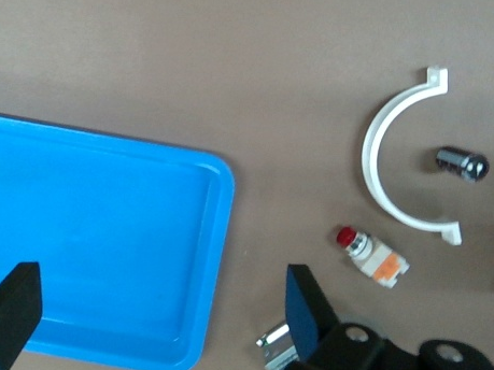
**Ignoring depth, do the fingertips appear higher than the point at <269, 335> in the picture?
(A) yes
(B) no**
(A) yes

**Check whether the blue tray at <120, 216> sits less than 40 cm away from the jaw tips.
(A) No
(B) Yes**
(B) Yes

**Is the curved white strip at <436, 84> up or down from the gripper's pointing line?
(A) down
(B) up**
(B) up

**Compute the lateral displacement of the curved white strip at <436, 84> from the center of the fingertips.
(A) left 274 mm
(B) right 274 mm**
(B) right 274 mm

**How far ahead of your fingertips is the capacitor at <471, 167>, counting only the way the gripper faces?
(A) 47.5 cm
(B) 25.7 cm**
(B) 25.7 cm

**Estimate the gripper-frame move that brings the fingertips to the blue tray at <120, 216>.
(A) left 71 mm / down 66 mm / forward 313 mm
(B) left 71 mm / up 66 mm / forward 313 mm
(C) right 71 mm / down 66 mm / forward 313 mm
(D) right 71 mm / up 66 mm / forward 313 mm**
(A) left 71 mm / down 66 mm / forward 313 mm

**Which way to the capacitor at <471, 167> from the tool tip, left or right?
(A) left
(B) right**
(B) right

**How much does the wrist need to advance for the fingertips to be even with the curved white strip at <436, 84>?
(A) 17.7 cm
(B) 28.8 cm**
(B) 28.8 cm

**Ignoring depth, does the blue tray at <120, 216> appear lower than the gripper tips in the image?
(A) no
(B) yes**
(A) no

